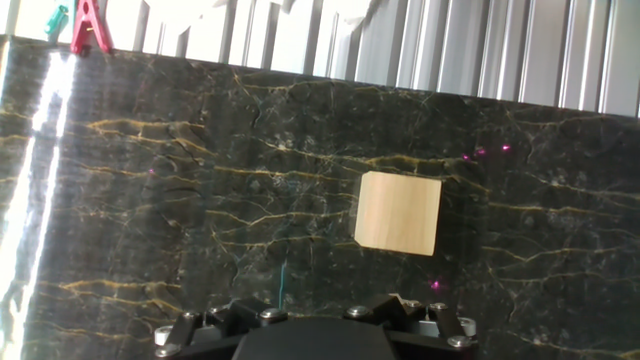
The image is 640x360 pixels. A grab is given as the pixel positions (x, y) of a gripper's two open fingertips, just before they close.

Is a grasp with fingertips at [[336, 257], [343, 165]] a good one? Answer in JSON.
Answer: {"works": false, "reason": "misses"}

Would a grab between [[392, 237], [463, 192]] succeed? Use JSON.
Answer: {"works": false, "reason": "finger_hits_object"}

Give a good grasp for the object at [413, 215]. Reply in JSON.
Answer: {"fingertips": [[350, 206], [440, 218]]}

